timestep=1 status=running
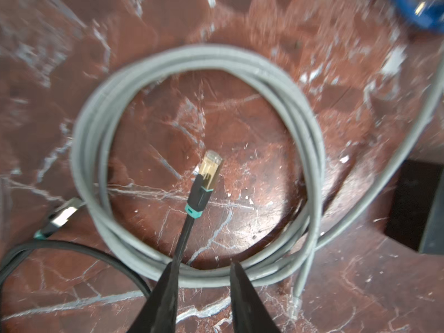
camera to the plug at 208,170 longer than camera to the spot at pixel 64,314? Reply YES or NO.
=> NO
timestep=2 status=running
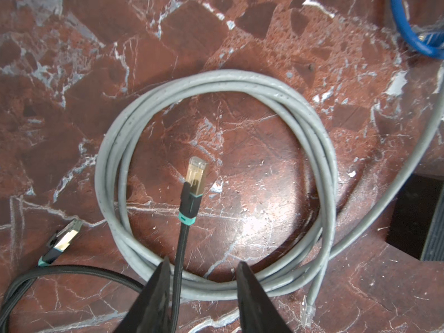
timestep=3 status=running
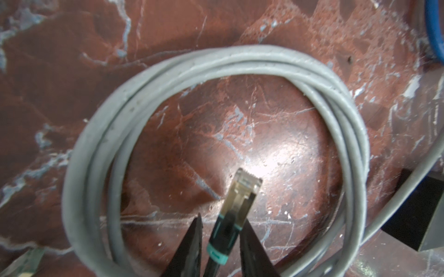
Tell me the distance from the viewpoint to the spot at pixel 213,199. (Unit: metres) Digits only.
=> 0.11
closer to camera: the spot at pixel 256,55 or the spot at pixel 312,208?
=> spot at pixel 256,55
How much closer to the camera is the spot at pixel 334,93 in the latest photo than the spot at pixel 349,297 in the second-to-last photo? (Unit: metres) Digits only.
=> 0.11
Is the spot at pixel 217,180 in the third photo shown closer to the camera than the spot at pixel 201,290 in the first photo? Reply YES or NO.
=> YES
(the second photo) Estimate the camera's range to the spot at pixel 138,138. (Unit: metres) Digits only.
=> 0.14
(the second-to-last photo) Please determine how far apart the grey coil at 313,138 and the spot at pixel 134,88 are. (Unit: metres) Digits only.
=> 0.15
